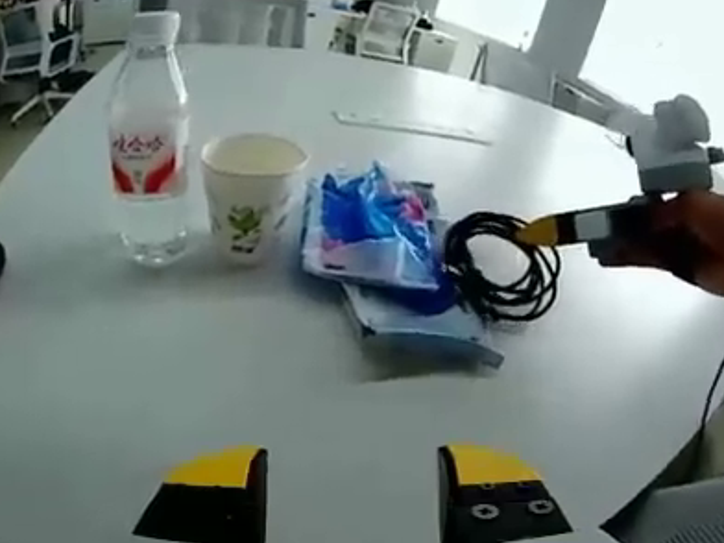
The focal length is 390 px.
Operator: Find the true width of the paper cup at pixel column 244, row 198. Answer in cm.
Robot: 5.8 cm.
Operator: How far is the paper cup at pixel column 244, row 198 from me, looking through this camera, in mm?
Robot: 241 mm.
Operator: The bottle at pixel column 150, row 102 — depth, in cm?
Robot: 18.7 cm.
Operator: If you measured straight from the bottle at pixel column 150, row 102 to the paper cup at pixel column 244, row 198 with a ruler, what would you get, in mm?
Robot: 88 mm.
